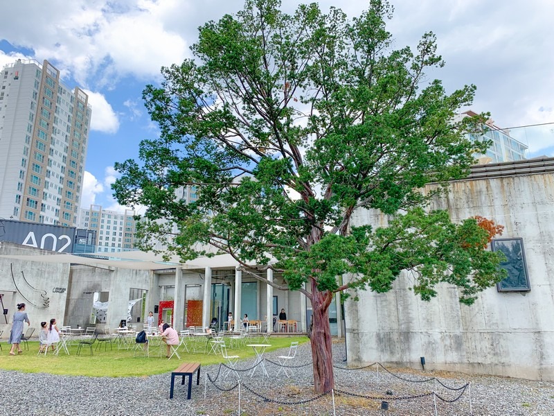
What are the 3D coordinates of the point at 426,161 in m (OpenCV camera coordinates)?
(2.11, -0.65, 5.27)

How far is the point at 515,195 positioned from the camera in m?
9.18

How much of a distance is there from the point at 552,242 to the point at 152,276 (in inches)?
851

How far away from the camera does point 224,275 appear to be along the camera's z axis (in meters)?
25.1

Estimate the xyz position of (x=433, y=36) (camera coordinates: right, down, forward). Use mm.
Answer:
(2746, -3001, 6555)

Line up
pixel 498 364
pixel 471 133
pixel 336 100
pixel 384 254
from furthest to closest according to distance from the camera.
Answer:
pixel 498 364 > pixel 471 133 > pixel 336 100 > pixel 384 254

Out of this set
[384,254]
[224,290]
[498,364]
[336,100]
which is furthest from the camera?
[224,290]

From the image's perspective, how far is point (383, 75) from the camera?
22.5ft

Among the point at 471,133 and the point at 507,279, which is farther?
the point at 507,279

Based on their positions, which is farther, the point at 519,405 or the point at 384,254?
the point at 519,405

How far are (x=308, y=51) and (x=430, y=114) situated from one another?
248 cm

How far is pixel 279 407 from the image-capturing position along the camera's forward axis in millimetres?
5488

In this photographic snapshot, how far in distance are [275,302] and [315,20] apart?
1925 cm

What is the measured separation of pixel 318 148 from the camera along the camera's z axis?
220 inches

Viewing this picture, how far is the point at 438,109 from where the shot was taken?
6078 mm

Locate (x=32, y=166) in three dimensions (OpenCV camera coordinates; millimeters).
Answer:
(-33438, -5644, 51281)

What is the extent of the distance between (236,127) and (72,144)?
200 feet

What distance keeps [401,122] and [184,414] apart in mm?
5168

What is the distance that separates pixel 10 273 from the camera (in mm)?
16953

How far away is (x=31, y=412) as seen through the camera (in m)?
5.03

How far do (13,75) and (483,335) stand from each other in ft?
215

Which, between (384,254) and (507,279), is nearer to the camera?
(384,254)

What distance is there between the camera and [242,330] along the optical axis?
762 inches
